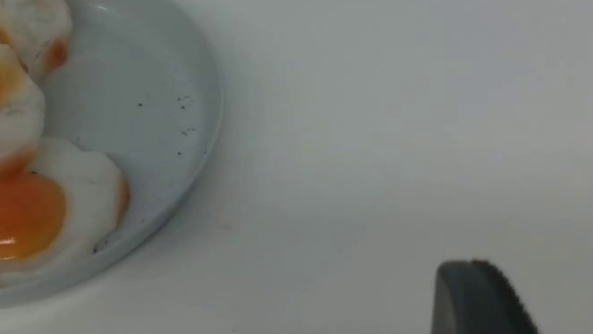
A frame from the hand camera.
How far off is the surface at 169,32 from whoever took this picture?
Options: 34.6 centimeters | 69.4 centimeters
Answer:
34.6 centimeters
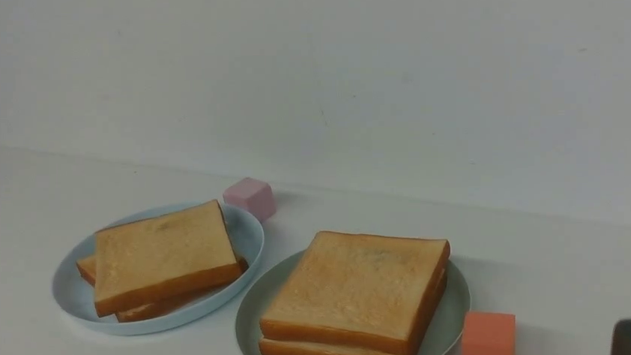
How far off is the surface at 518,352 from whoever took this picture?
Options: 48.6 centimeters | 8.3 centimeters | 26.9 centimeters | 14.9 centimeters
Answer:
48.6 centimeters
